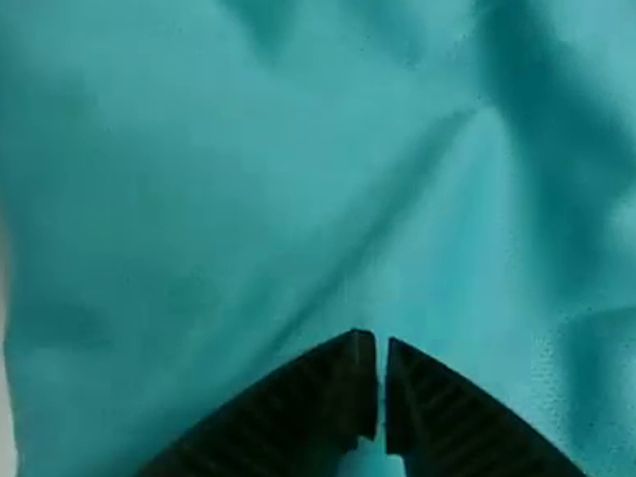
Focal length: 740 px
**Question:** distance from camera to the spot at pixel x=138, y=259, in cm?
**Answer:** 15.7 cm

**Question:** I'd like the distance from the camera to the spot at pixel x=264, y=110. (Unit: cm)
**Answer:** 16.6 cm

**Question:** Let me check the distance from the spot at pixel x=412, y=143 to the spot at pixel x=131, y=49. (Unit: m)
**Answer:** 0.063 m

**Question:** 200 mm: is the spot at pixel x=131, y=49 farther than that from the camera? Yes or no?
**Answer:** No

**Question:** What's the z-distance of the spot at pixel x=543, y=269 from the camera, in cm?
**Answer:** 17.8 cm

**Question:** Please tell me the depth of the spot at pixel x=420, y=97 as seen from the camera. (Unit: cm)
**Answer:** 17.6 cm

